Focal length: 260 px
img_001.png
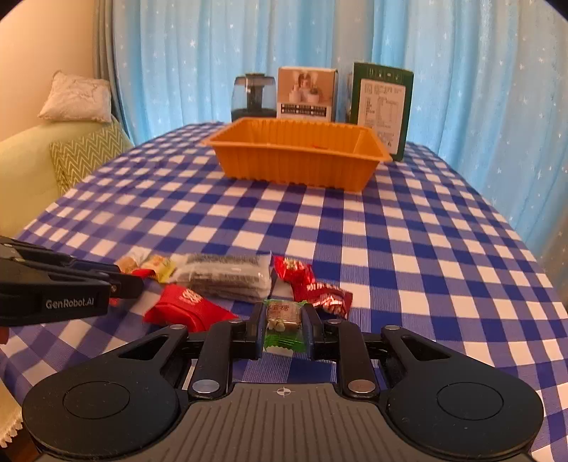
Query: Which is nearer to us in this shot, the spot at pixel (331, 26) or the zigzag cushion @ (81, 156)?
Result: the spot at pixel (331, 26)
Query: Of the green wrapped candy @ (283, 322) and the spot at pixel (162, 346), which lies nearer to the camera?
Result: That would be the spot at pixel (162, 346).
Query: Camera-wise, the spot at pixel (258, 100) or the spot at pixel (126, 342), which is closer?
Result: The spot at pixel (126, 342) is closest.
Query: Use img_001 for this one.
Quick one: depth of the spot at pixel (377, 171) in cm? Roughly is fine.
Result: I'd estimate 45 cm.
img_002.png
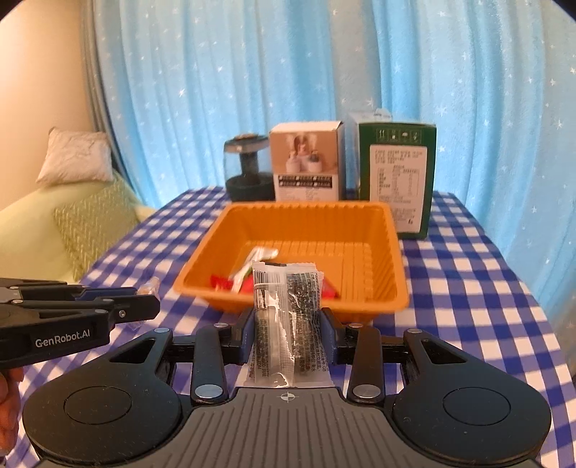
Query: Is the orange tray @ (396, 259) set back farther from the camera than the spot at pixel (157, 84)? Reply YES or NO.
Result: NO
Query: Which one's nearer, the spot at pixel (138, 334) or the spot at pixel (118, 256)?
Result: Looks like the spot at pixel (138, 334).
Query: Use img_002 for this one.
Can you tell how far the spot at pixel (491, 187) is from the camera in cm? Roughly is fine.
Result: Depth: 59 cm.
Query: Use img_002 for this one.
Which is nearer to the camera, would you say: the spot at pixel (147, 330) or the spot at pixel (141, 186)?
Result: The spot at pixel (147, 330) is nearer the lens.
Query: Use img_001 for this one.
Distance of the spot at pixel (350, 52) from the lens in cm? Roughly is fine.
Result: The spot at pixel (350, 52) sits about 61 cm away.
